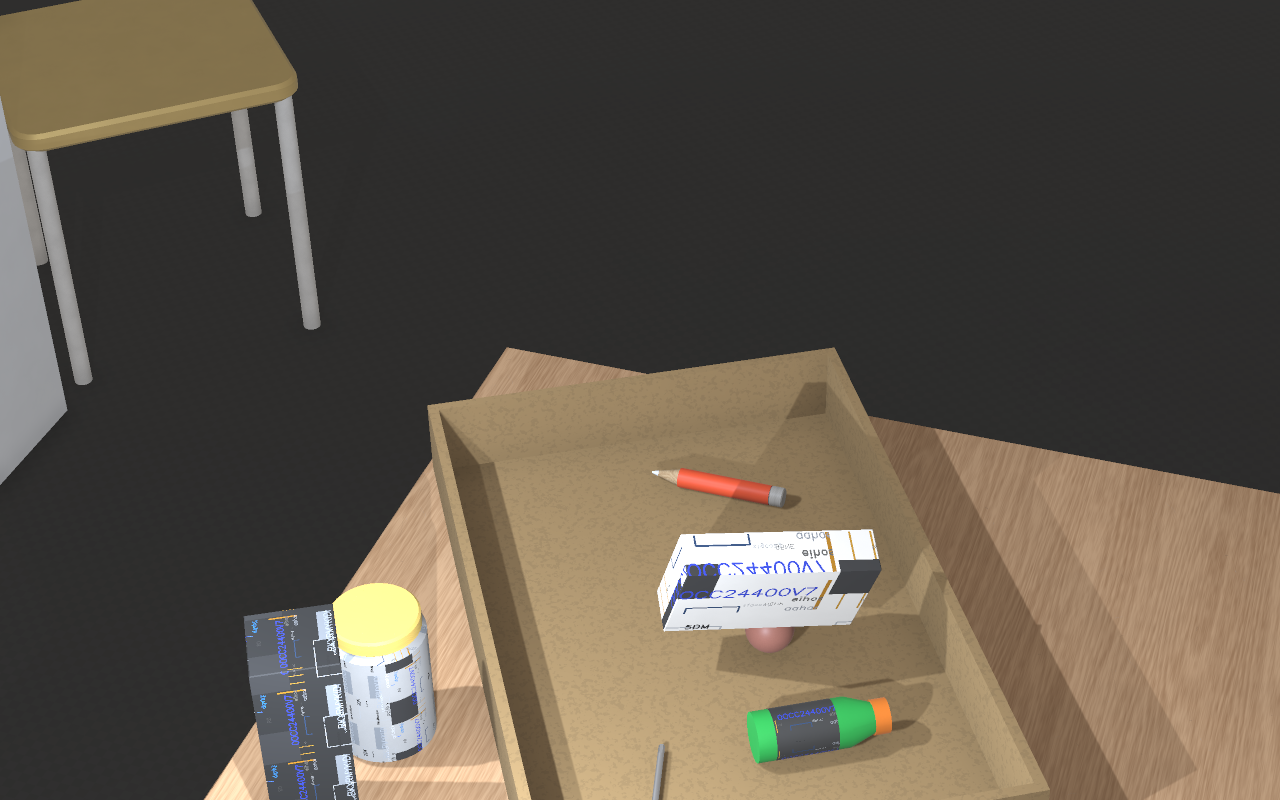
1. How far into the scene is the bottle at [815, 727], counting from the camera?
1.85 metres
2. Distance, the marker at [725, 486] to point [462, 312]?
1.71 metres
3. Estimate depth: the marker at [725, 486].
2.14 metres
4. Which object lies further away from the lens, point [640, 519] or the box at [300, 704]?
point [640, 519]
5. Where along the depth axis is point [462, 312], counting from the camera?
3.79 metres
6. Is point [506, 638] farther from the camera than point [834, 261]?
nope
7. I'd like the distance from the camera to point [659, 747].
1.88 metres
